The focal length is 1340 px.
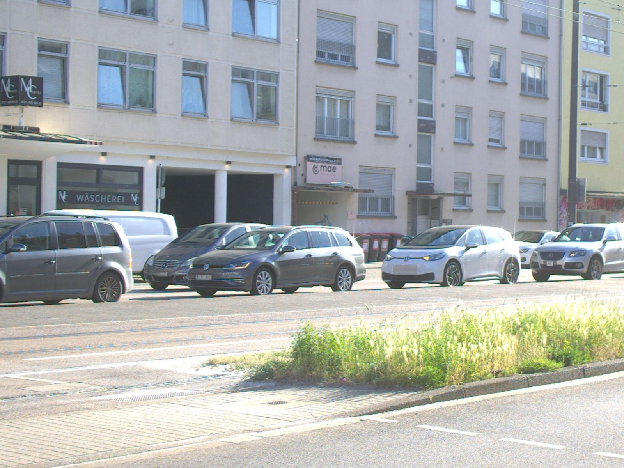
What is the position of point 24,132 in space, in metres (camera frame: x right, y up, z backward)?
(-7.48, 2.63, -34.88)

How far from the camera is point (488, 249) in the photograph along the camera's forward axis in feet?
106

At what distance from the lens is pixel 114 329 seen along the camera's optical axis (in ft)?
57.3

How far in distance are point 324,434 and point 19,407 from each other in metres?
2.51

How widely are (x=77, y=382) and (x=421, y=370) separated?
302cm

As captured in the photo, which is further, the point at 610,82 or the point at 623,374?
the point at 610,82

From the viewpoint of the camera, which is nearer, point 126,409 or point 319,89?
point 126,409

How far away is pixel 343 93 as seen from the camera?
4886 centimetres

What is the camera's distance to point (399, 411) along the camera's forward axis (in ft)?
33.0

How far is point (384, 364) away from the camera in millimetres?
11293

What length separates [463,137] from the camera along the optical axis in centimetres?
5473

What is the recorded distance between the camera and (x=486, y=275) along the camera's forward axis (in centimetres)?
3237

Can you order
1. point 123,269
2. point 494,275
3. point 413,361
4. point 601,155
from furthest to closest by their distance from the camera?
point 601,155
point 494,275
point 123,269
point 413,361

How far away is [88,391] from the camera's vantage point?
1114cm

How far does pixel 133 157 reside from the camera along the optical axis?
135ft

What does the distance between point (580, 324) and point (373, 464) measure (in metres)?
6.37

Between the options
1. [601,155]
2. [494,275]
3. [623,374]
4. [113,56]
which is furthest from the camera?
[601,155]

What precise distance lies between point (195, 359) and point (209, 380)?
73.7 inches

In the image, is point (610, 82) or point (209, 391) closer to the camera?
point (209, 391)

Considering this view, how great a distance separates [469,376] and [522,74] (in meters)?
48.2

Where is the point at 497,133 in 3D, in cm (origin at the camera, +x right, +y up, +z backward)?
(786, 423, -5662)

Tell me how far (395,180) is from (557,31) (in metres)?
13.9

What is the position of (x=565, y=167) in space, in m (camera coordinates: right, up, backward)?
(11.61, 3.01, -61.06)
